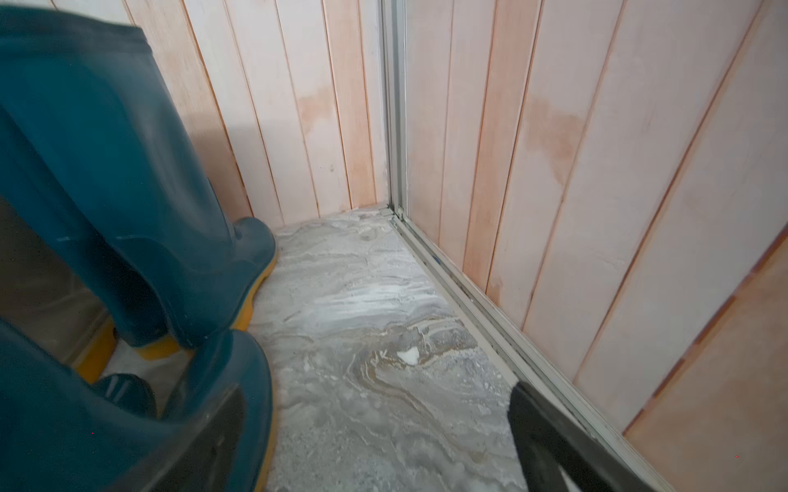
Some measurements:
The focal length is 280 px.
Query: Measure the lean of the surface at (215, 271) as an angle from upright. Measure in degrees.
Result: 6°.
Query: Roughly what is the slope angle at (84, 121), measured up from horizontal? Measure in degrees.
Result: 87°.
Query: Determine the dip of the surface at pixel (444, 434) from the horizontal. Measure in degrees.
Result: 0°.
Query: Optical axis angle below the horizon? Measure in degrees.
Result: 33°.
